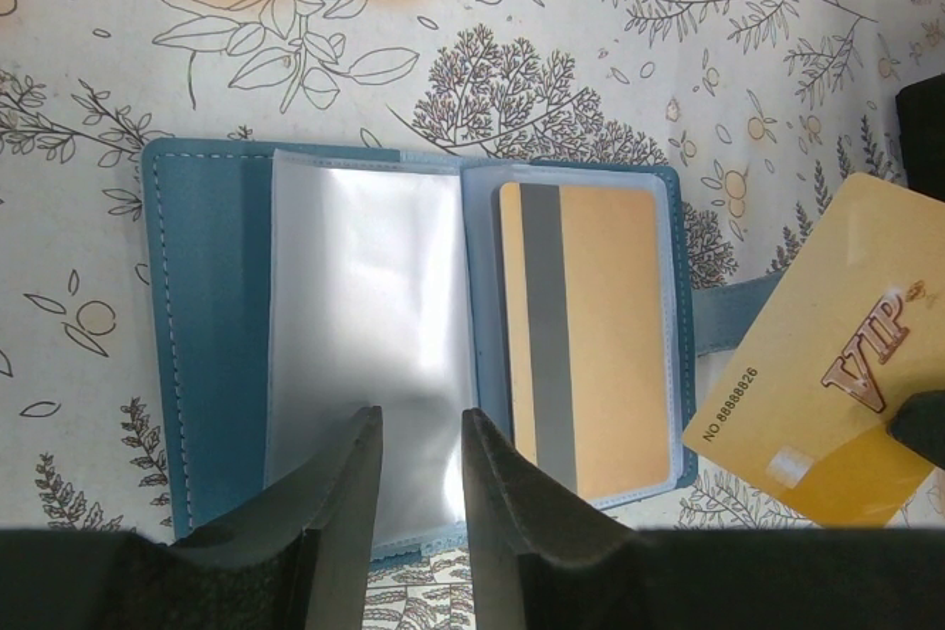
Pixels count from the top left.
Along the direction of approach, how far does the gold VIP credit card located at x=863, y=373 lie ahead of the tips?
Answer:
1.2 cm
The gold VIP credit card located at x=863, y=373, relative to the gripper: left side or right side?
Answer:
right
